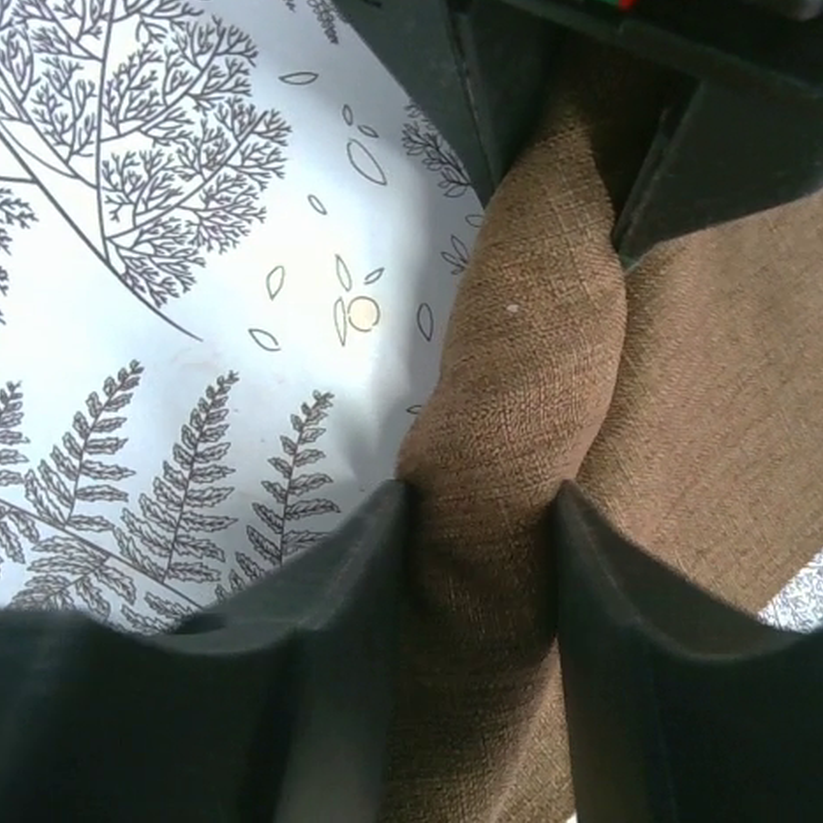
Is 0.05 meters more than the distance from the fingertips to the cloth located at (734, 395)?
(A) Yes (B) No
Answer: B
